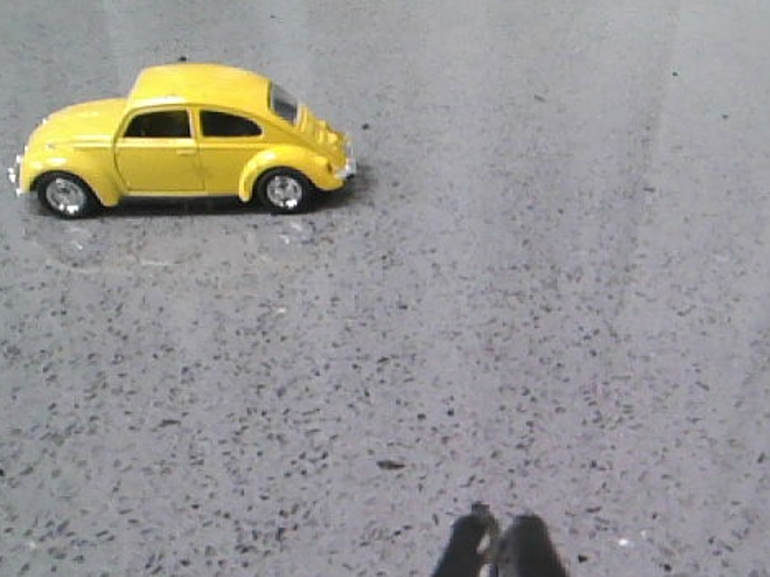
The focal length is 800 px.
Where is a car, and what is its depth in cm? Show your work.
Location: (200, 129)
Edges: (179, 63), (182, 195)
Size in pixels = sqrt((182 - 179)**2 + (195 - 63)**2) = 132 px
Real size ~ 4.7 cm
Distance = focal length * real size / size in pixels = 800 * 4.7 / 132 = 28.5 cm
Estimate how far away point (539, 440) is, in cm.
20.0
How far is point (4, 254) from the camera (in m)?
0.25
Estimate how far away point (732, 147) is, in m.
0.36
